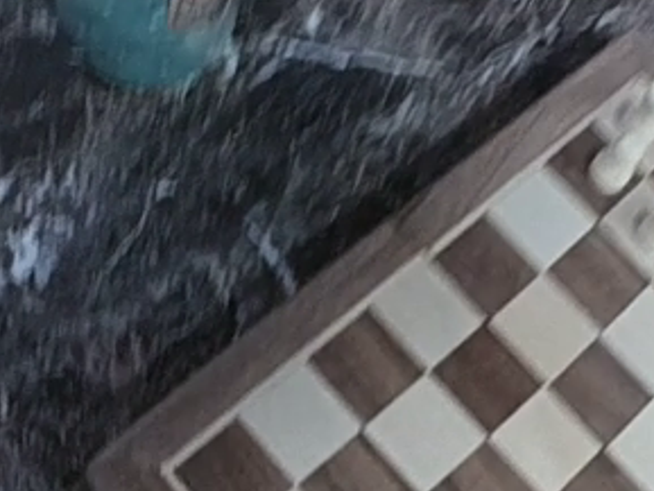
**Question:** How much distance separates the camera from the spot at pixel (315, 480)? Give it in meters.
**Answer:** about 0.252 m

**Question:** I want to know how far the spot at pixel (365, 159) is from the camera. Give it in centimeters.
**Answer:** about 31.8 cm

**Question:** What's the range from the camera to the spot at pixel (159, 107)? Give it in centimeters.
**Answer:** about 33.0 cm

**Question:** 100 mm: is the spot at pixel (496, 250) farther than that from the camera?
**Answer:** yes

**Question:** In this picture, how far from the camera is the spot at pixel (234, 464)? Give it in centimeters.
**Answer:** about 25.4 cm

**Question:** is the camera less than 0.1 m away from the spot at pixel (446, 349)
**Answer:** no

